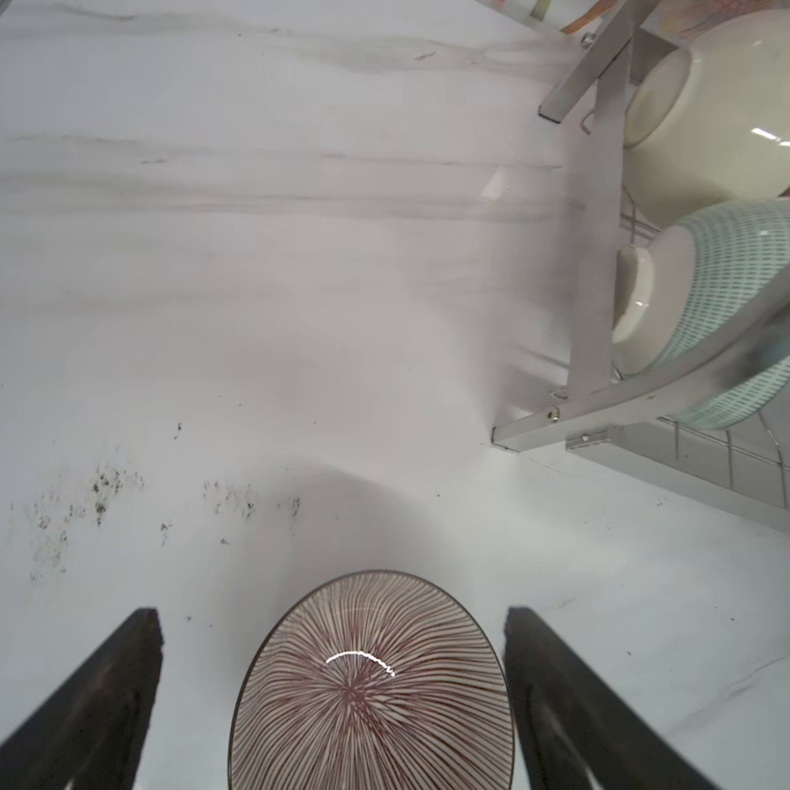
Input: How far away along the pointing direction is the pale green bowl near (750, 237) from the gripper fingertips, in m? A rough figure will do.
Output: Around 0.14 m.
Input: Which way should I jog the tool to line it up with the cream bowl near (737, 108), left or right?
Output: Right.
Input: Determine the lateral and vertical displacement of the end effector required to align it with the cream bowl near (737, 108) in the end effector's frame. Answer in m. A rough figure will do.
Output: Right 0.21 m, up 0.10 m.
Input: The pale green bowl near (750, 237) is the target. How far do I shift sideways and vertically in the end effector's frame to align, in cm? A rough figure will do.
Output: Right 18 cm, up 5 cm.
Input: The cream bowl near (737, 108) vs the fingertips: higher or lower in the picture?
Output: Higher.
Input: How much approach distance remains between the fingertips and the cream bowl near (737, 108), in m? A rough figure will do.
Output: Around 0.20 m.
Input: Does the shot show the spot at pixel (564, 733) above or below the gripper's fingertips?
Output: Below.
